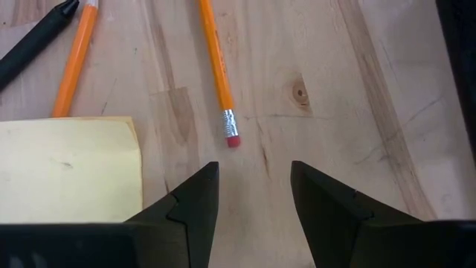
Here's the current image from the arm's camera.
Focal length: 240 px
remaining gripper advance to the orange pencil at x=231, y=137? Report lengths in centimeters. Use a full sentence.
The remaining forward travel before the fingers are even with the orange pencil at x=231, y=137 is 2.7 centimeters.

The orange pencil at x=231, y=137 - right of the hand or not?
No.

